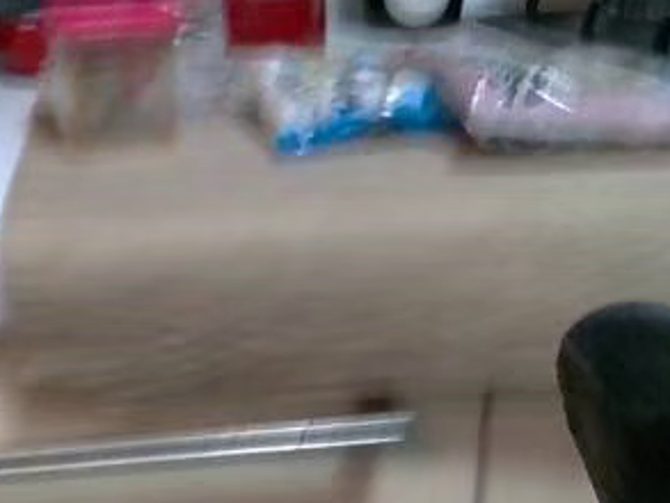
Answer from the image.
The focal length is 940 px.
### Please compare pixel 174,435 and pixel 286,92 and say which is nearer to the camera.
pixel 174,435

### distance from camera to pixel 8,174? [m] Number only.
0.382

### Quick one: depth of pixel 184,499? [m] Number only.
0.380

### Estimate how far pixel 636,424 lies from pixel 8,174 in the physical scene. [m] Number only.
0.340

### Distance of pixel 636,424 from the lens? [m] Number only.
0.090

